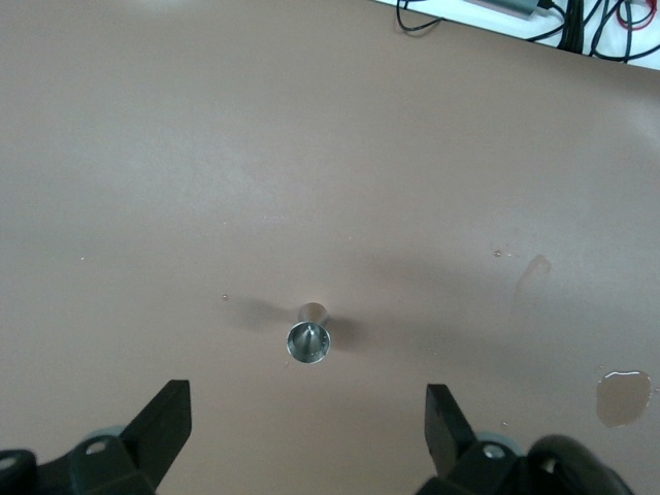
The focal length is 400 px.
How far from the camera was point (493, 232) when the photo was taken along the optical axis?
1.803 feet

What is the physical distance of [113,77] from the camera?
1.755 ft

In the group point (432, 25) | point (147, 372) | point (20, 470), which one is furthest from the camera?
point (147, 372)

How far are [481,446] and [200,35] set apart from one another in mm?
586

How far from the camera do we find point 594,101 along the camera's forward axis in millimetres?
537

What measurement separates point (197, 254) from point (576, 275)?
529mm

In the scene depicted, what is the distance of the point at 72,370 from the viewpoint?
565mm

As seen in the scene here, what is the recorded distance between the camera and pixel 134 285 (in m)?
0.556

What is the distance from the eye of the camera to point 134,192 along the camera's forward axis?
54.6 centimetres

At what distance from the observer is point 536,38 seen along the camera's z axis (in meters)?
0.536

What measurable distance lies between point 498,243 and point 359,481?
1.291 ft

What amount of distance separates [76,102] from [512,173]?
0.600 meters

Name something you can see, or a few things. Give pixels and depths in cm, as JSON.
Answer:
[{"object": "small shiny steel hourglass jigger", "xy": [308, 341], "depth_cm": 45.4}]

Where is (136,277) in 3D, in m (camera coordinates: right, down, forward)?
(-0.274, 0.036, 0.555)

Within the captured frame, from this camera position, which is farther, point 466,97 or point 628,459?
point 628,459

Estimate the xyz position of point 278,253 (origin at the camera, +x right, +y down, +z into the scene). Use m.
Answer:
(-0.075, 0.002, 0.552)

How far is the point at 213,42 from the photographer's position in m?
0.532
